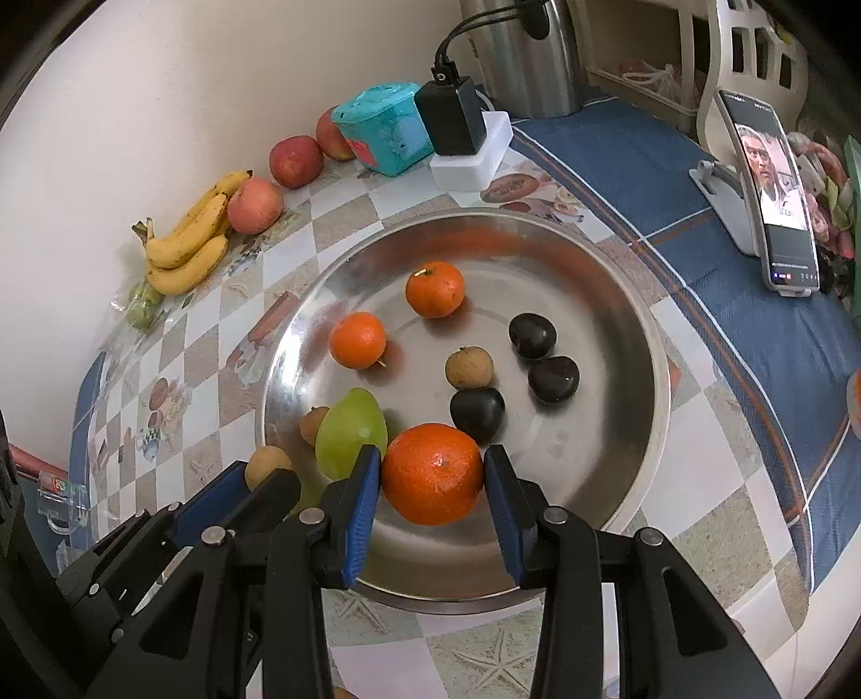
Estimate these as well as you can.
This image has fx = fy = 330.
Euclidean the tangerine at (x=432, y=473)–the dark plum at (x=478, y=413): 5.6 centimeters
camera depth of the dark plum: 15.8 centimeters
the dark plum grip opening: 2.7 centimeters
depth of the tangerine: 10.9 centimeters
